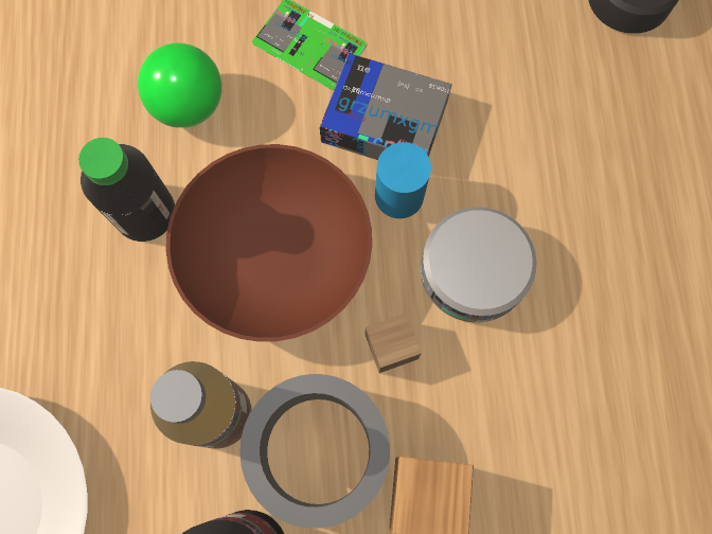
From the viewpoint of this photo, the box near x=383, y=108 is 60.0 cm away.
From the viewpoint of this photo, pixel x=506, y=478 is 55.5 cm away.
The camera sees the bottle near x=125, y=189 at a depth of 52.0 cm.
